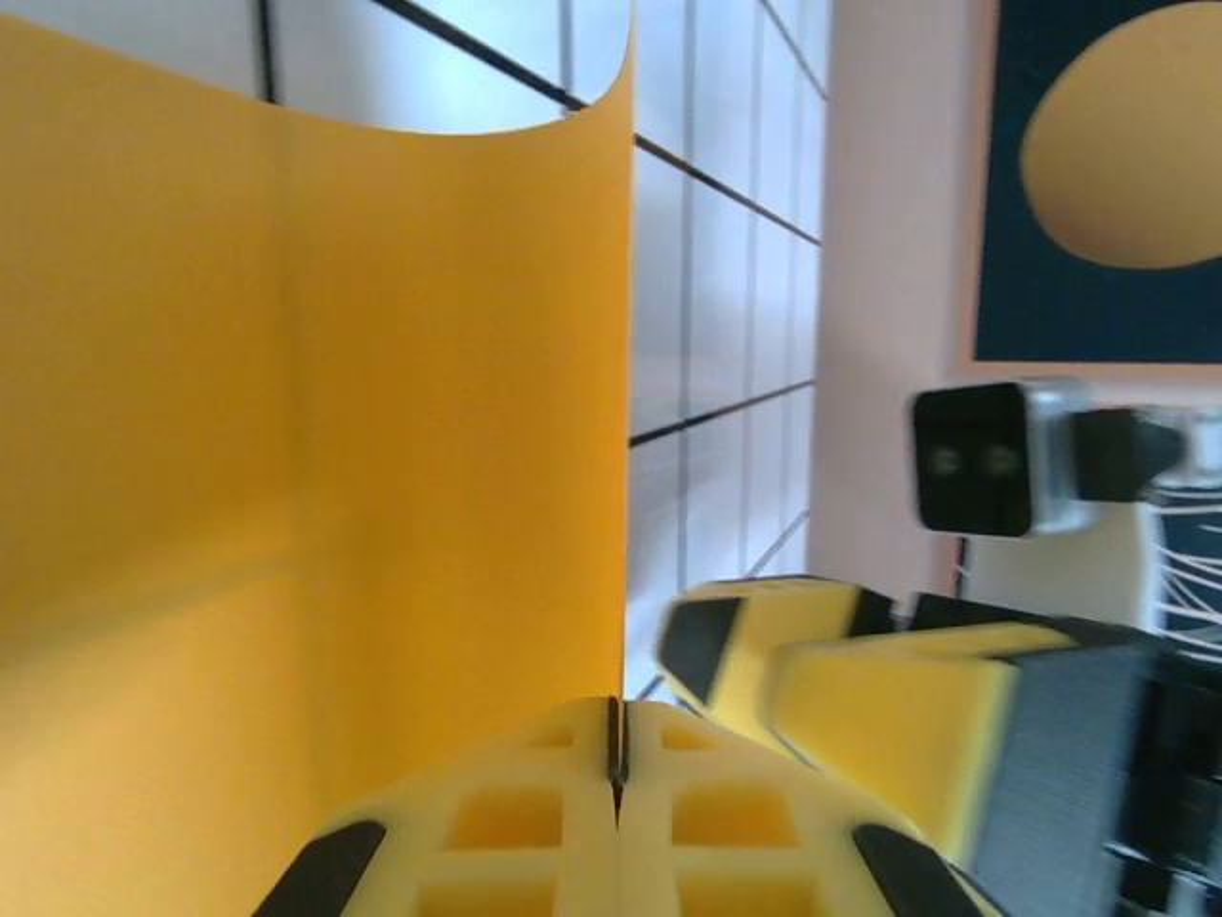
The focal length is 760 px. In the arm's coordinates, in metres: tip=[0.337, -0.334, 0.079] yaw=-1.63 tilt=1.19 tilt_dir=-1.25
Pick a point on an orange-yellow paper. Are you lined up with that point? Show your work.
Orange-yellow paper: pixel (316, 354)
Spot straight below the gripper: (227, 657)
Gap right in the picture: about 0.019 m
Gap up in the picture: about 0.048 m
Picture right, in the arm's axes = (cos(yaw), sin(yaw)) = (cos(-1.63), sin(-1.63)) = (-0.059, -0.998)
Picture up, in the arm's axes = (-sin(yaw), cos(yaw)) = (0.998, -0.059)
Move = gap right * picture right + gap up * picture up = 0.019 * (-0.059, -0.998) + 0.048 * (0.998, -0.059) = (0.047, -0.022) m
Goal = tip + move = (0.337, -0.334) + (0.047, -0.022) = (0.384, -0.356) m
Length of the move = sqrt(0.047^2 + (-0.022)^2) = 0.052 m
Lined up (within 0.02 m)? 0.052 >= 0.02, so no
